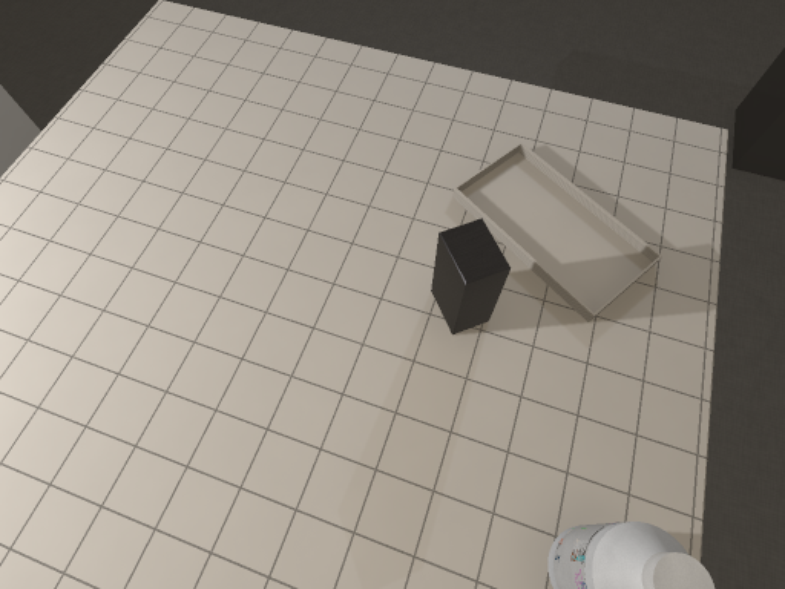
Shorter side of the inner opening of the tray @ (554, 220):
94 millimetres
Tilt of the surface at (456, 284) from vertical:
0°
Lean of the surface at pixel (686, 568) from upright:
90°
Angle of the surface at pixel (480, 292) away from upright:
0°
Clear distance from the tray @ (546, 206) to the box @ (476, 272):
56 millimetres
